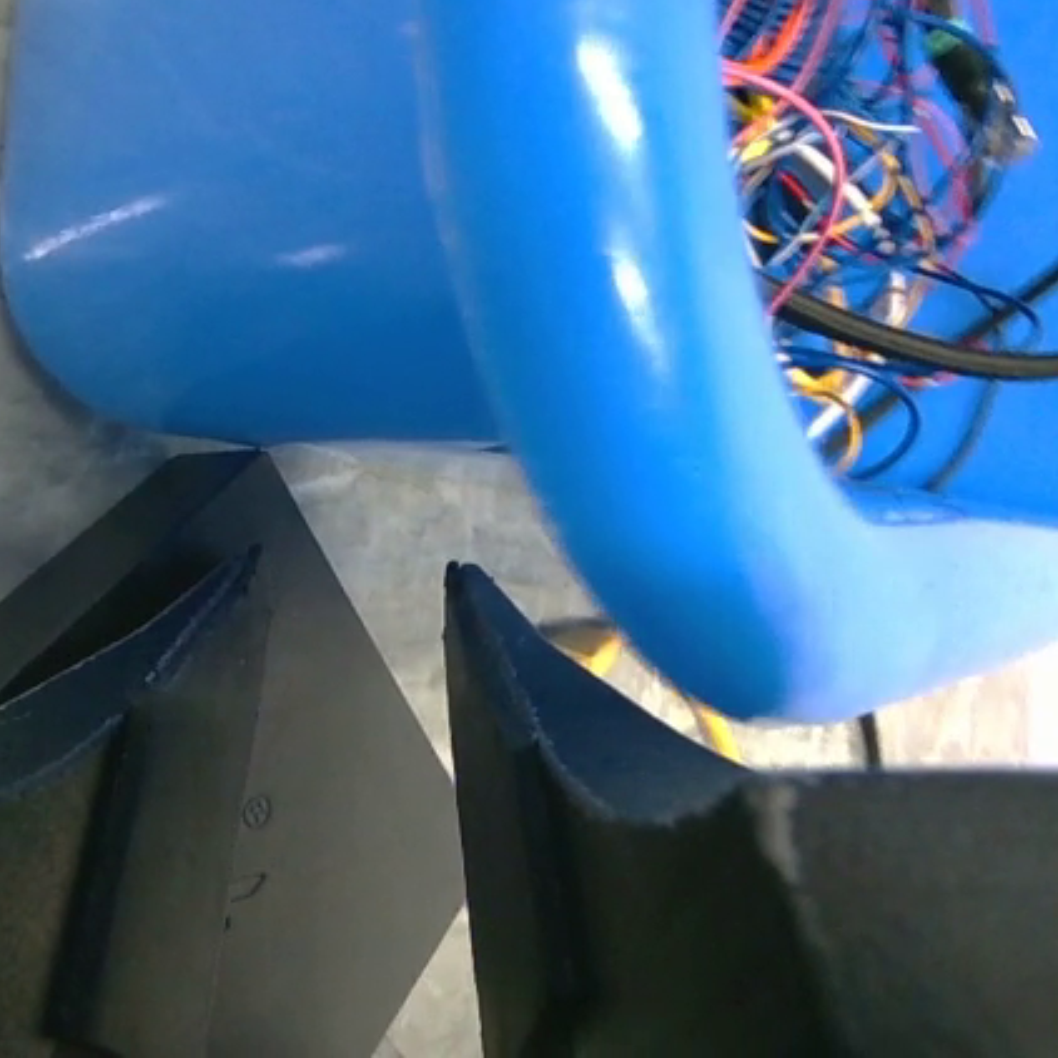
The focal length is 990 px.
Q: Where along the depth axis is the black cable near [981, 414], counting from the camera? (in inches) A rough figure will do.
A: 14 inches.
